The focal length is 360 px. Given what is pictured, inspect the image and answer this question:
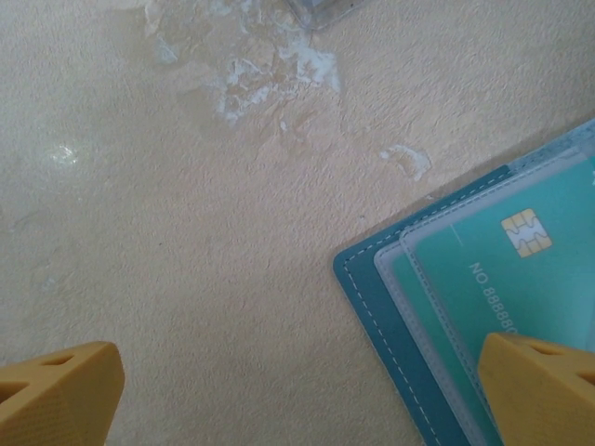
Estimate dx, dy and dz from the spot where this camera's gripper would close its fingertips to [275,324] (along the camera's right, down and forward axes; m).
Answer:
(-0.006, -0.002, 0.018)

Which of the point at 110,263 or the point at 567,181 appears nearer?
the point at 567,181

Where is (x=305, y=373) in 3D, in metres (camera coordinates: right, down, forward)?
(0.004, 0.046, 0.109)

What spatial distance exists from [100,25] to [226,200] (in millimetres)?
82

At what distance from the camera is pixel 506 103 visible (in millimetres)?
109

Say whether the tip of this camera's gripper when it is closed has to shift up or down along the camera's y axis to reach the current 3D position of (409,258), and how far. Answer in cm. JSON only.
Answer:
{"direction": "up", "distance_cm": 2.3}

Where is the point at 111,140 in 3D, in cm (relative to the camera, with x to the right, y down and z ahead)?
(-6.4, -2.8, 12.6)

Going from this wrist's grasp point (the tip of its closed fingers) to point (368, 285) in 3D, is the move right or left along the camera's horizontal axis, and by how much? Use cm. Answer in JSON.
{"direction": "right", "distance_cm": 2.1}

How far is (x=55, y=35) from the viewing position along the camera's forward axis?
133 mm

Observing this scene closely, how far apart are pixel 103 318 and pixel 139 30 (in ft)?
0.33

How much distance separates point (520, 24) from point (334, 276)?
0.318 feet

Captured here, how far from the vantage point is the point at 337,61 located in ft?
0.39

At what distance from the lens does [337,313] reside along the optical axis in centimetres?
11.0

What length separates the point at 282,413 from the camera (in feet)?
0.36

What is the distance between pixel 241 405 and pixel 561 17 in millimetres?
154

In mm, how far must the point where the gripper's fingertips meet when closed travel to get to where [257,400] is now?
29

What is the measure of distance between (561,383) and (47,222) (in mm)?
151

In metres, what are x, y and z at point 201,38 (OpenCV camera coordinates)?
(-0.032, -0.063, 0.125)

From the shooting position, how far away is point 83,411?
80mm

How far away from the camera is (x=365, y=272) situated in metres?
0.11

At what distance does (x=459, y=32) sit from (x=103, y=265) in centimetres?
13.8

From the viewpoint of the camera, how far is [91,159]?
0.13 m

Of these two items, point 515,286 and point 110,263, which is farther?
point 110,263

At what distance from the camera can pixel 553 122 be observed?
0.350ft

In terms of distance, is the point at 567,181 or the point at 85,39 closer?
the point at 567,181
